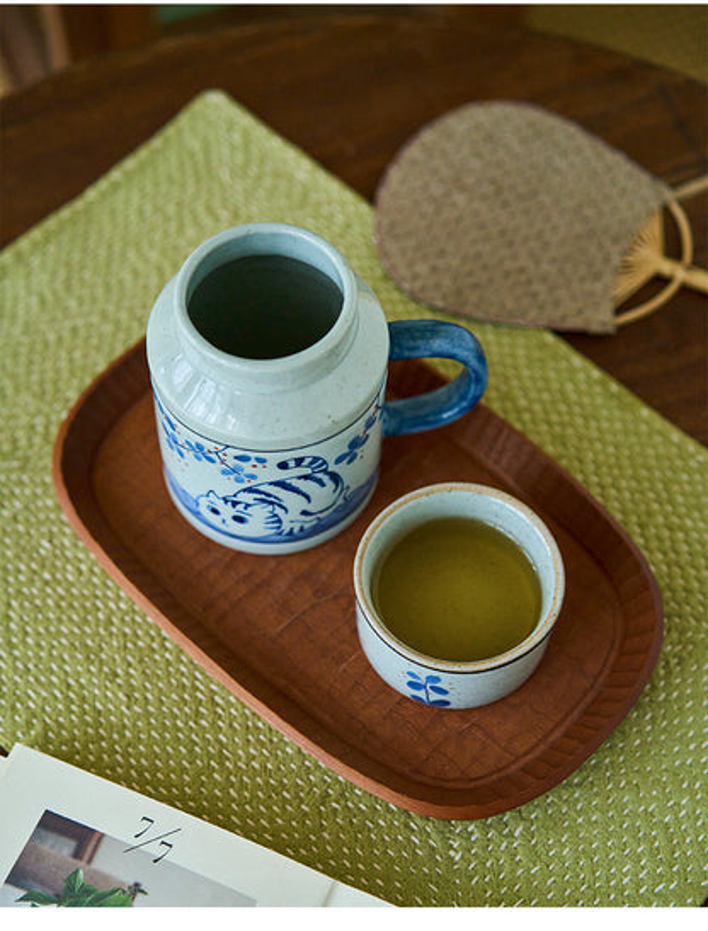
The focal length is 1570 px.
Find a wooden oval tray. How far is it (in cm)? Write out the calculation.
Location: (314, 608)
Edges: (58, 485), (630, 705)
Size in pixels = √((630 − 58)² + (705 − 485)²) = 613 px
Real size ≈ 25.5 cm
Distance from the camera = focal length × real size ÷ size in pixels = 1570 × 25.5 ÷ 613 = 65.3 cm
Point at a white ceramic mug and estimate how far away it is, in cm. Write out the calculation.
Location: (290, 404)
Edges: (167, 482), (443, 322)
Size in pixels = √((443 − 167)² + (482 − 322)²) = 319 px
Real size ≈ 12.1 cm
Distance from the camera = focal length × real size ÷ size in pixels = 1570 × 12.1 ÷ 319 = 59.6 cm
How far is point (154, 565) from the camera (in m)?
0.667
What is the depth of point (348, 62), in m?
0.824
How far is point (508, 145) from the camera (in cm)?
79.4
